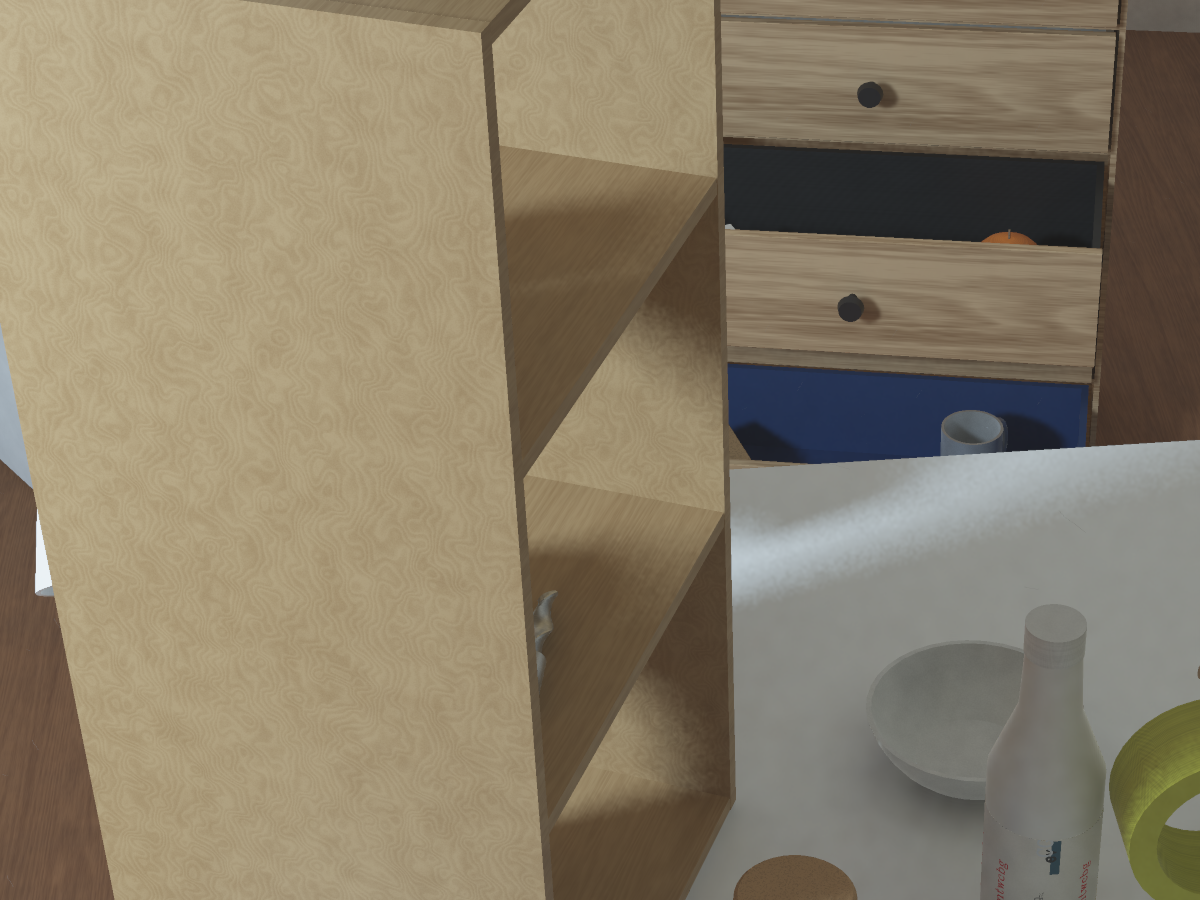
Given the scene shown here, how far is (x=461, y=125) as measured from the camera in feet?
3.469

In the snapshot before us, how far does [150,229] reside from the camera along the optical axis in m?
1.145

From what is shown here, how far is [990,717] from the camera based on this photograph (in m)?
1.632

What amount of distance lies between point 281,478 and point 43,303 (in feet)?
0.417

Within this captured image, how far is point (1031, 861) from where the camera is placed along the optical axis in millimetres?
1399

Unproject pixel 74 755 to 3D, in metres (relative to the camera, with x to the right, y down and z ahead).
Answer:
(-0.549, 0.319, 2.880)

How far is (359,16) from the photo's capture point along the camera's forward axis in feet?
3.433

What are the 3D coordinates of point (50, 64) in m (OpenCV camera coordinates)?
(-0.222, -0.156, 1.115)

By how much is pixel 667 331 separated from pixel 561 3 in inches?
7.24

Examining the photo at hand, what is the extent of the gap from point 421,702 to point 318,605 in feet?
0.211

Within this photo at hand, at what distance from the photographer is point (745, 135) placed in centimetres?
298.5

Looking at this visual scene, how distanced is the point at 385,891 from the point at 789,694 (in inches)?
16.14

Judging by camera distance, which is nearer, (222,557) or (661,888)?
(222,557)

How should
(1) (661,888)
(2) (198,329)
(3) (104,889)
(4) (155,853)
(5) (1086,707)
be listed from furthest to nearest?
(3) (104,889), (5) (1086,707), (1) (661,888), (4) (155,853), (2) (198,329)

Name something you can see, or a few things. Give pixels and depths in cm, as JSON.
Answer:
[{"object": "bottle", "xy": [1045, 774], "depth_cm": 137.1}]

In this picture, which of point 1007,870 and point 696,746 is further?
point 696,746

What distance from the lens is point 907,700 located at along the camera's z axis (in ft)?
5.338

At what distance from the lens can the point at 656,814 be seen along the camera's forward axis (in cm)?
156.8
